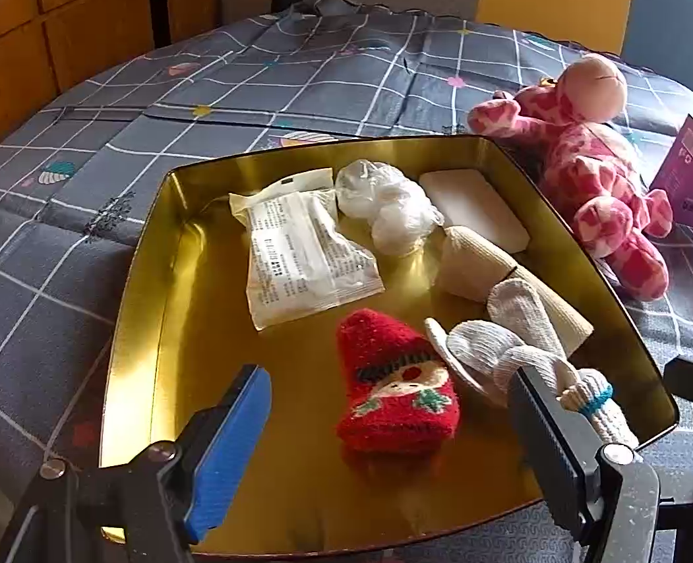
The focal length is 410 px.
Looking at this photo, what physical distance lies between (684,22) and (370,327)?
3.693 ft

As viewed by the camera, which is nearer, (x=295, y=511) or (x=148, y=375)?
(x=295, y=511)

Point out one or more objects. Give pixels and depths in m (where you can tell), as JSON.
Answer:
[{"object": "grey checked quilt", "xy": [62, 145], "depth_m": 0.444}, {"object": "beige rolled bandage", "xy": [496, 270], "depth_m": 0.229}, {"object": "red Santa sock", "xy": [393, 385], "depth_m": 0.191}, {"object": "crumpled clear bag", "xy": [385, 201]}, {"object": "printed plastic packet", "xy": [302, 250], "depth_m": 0.262}, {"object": "white knitted glove", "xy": [506, 336], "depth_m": 0.198}]

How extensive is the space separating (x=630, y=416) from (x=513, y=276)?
4.33 inches

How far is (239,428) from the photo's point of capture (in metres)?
0.093

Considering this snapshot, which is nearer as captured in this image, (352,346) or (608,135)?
(352,346)

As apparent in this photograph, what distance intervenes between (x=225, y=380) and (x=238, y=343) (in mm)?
27

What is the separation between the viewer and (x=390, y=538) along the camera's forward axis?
6.68 inches

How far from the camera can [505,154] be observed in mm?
299

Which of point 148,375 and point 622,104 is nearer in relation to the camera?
point 148,375

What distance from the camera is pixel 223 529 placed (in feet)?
0.564

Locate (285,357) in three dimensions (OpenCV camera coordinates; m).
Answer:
(-0.037, 0.046, 0.242)

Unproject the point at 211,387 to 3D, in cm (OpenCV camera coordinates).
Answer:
(-8.2, 6.4, 22.8)

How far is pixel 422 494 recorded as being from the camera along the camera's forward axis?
0.605 ft

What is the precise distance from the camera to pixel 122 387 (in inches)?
7.26

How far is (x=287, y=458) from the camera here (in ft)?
0.655

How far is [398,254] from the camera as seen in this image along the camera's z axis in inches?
10.91

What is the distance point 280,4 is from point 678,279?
1.138 metres
